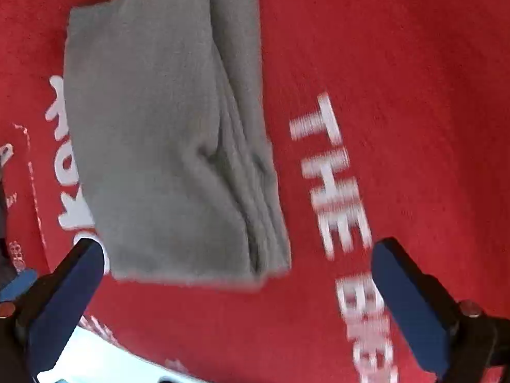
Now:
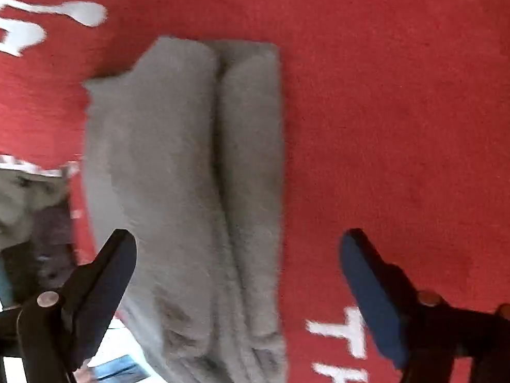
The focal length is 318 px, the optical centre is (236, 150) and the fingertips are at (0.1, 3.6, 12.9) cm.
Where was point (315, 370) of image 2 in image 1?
[304, 171]
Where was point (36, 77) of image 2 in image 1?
out of view
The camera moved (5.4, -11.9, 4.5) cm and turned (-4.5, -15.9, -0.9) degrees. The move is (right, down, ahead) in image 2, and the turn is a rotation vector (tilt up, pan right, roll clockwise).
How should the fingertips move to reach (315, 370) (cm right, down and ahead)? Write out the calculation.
Same point in image 1: (304, 171)
Lens distortion: too large to triangulate
Depth by eye ≈ 13.5 cm
Right of the camera ≈ 4.2 cm
Down from the camera ≈ 11.6 cm
Offset = (right, down, depth) - fingertips = (4.2, 11.6, 13.5) - (0.1, 3.6, 12.9) = (4.1, 8.0, 0.6) cm
Between the fingers? no
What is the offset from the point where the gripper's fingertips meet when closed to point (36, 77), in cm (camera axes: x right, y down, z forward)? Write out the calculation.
Same point in image 1: out of view, so can't triangulate
Depth by eye ≈ 24.4 cm
Right of the camera ≈ -18.3 cm
Down from the camera ≈ -6.6 cm
Offset = (right, down, depth) - fingertips = (-18.3, -6.6, 24.4) - (0.1, 3.6, 12.9) = (-18.4, -10.2, 11.5) cm
Between the fingers? no
